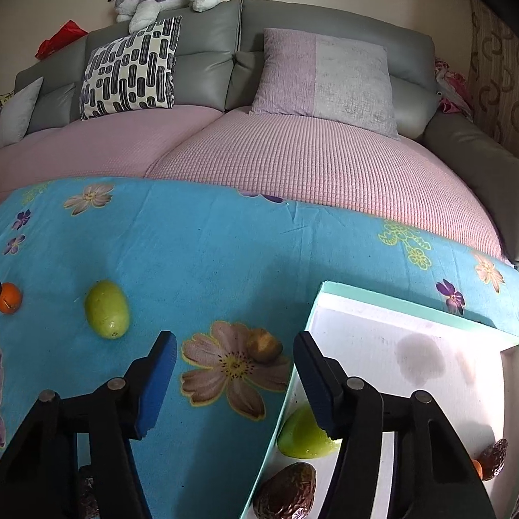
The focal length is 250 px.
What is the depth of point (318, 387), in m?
0.079
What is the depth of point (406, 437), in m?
0.051
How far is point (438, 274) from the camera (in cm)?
21.5
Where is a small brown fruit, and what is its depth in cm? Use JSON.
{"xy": [264, 345], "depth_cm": 16.4}
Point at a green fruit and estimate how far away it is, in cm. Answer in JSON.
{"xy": [300, 438], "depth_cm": 11.2}
